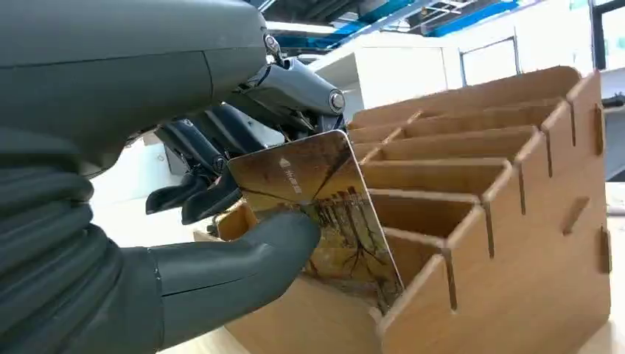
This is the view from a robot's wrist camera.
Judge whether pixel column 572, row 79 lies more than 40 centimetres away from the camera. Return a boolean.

false

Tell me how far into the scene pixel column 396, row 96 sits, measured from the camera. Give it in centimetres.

approximately 51.1 centimetres

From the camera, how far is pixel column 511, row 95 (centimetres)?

approximately 18.8 centimetres

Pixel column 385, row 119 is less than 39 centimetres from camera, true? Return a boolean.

true

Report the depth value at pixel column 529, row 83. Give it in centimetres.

approximately 18.0 centimetres

